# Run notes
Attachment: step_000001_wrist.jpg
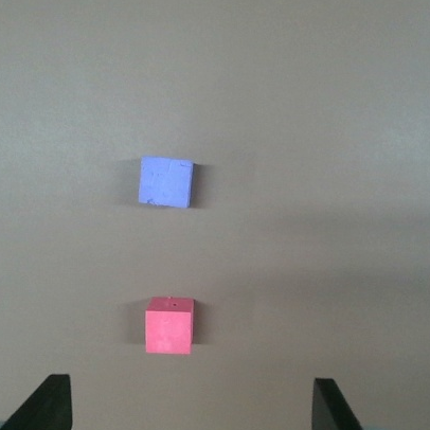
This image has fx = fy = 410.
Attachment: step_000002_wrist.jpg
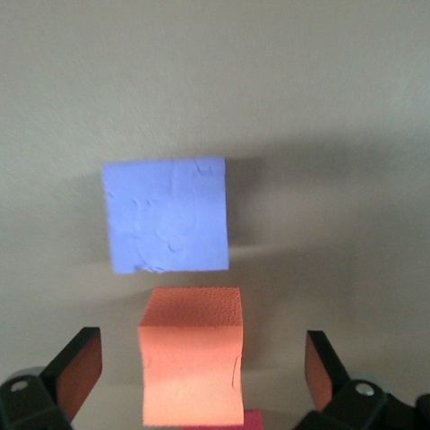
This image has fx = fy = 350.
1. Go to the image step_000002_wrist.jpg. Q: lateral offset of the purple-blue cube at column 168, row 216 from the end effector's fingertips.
Left: 2.0 centimeters.
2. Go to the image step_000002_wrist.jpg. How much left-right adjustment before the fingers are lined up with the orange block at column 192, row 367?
Left: 0.8 centimeters.
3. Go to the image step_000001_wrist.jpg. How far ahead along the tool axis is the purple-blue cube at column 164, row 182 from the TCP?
35.5 centimeters.
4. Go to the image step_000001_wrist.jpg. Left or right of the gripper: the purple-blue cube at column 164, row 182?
Left.
